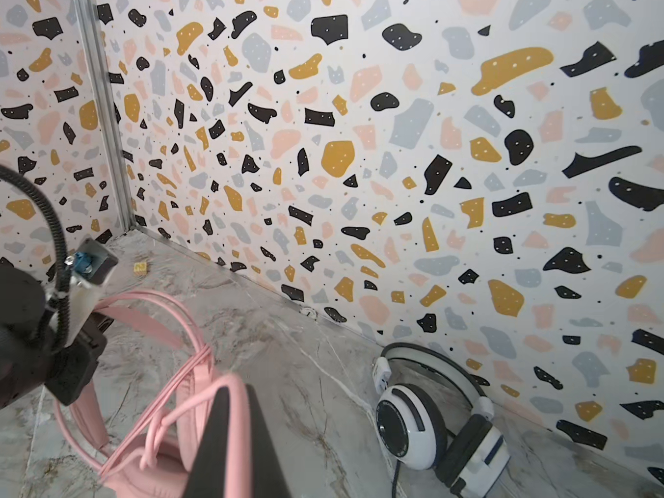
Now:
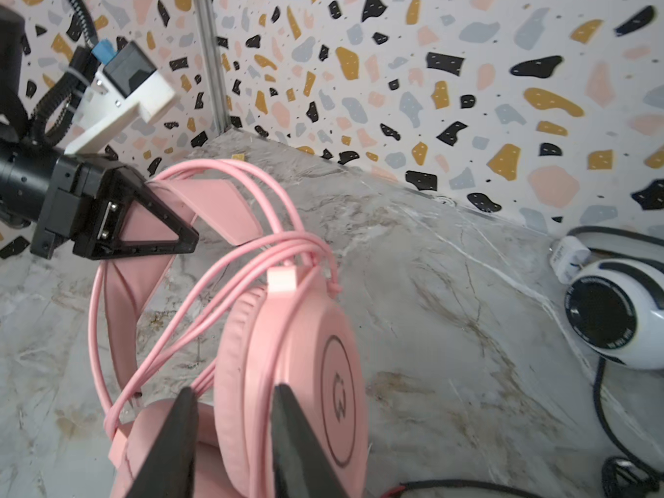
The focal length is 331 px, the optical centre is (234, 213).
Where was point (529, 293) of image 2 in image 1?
[359, 402]
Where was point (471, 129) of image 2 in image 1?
[322, 262]
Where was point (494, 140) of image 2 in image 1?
[337, 273]
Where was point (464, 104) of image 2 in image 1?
[315, 245]
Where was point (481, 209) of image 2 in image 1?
[334, 319]
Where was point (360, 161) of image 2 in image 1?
[247, 271]
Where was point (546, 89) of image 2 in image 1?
[363, 246]
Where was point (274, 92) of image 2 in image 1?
[174, 205]
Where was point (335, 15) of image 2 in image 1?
[222, 163]
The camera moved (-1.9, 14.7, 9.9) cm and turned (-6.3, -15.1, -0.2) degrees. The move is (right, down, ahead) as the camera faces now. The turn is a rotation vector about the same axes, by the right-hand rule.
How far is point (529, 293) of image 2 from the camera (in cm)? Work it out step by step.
In image 1: (359, 402)
Lens distortion: small, but non-square pixels can throw off triangulation
Depth by eye ≈ 41.7 cm
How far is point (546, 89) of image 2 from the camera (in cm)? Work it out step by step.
In image 1: (363, 246)
Lens distortion: small, but non-square pixels can throw off triangulation
Depth by eye ≈ 43.0 cm
